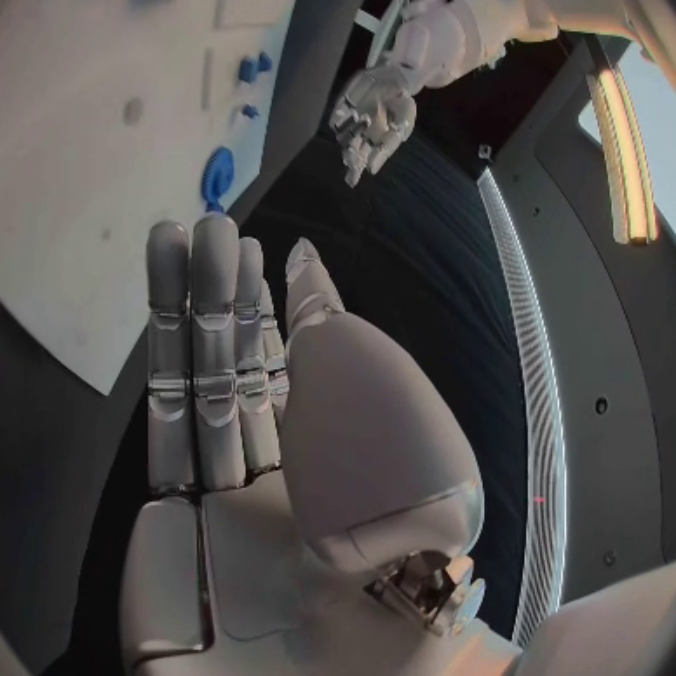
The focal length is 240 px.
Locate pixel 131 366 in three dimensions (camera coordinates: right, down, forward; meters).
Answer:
(-0.256, 0.032, 0.223)

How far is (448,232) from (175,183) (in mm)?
1764

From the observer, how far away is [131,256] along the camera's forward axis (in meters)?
0.160

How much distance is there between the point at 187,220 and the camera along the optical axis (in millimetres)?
231

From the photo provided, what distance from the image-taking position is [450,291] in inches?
49.83

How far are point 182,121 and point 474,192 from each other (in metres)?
3.370

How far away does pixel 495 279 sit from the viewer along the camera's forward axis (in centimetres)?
177.8

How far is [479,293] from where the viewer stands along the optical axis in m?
1.485

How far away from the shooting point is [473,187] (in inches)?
103.23

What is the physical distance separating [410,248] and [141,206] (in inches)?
48.33

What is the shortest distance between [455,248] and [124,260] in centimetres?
177.6

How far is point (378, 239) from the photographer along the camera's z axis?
107.6 cm

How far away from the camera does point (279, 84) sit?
284 millimetres

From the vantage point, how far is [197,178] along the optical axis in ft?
0.700

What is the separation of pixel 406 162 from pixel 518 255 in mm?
1396

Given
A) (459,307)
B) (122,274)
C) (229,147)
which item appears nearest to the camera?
(122,274)

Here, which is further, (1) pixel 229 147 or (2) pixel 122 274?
(1) pixel 229 147

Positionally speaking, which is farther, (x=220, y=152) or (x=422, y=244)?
(x=422, y=244)

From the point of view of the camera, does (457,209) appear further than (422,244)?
Yes

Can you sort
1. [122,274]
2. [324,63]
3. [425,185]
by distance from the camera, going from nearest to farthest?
1. [122,274]
2. [324,63]
3. [425,185]

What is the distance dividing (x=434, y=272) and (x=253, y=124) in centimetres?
118.0

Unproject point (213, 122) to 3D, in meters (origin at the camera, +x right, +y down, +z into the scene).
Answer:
(-0.132, -0.186, 0.189)

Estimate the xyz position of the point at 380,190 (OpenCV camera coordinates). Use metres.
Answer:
(0.257, -0.685, 1.258)
